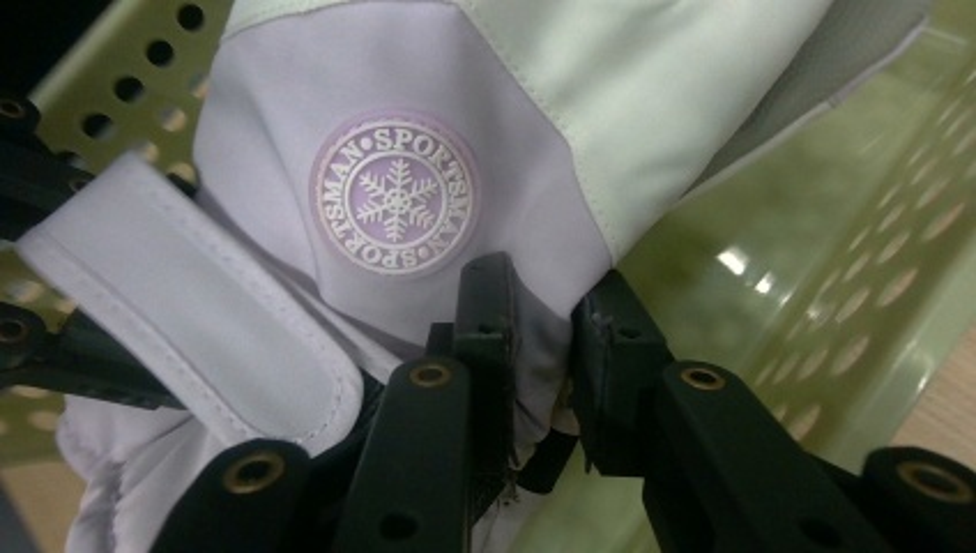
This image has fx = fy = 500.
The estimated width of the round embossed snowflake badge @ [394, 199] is 2.9 centimetres.
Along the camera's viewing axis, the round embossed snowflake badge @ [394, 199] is 9.0 centimetres out.
